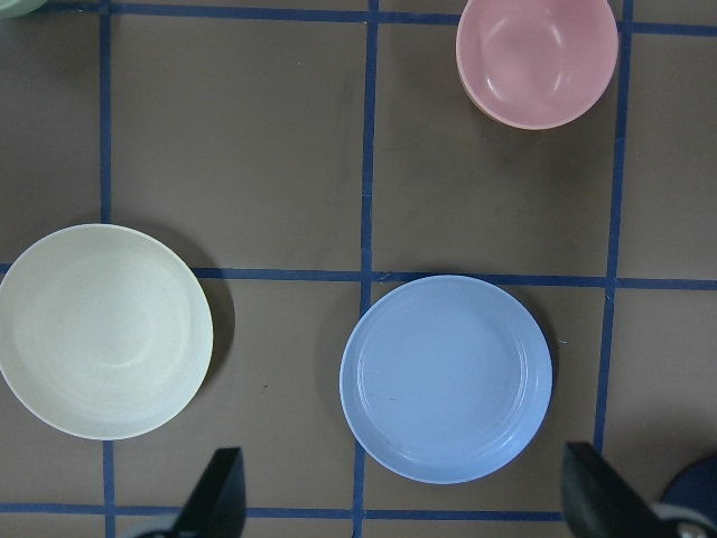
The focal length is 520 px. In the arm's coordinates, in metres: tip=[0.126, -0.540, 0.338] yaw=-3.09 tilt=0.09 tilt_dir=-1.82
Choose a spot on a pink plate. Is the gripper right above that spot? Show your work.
Pink plate: at (536, 58)
Spot straight below the gripper: (366, 320)
Gap right in the picture ≈ 0.160 m
Gap up in the picture ≈ 0.238 m
Picture right, in the arm's axes = (cos(yaw), sin(yaw)) = (cos(-3.09), sin(-3.09)) = (-0.999, -0.052)
Picture up, in the arm's axes = (-sin(yaw), cos(yaw)) = (0.052, -0.999)
Move = gap right · picture right + gap up · picture up = 0.160 · (-0.999, -0.052) + 0.238 · (0.052, -0.999) = (-0.147, -0.246) m
New position = tip + move = (0.126, -0.540) + (-0.147, -0.246) = (-0.021, -0.786) m
Distance to move = √((-0.147)² + (-0.246)²) = 0.287 m
Lined up (within 0.02 m)? 0.287 ≥ 0.02, so no
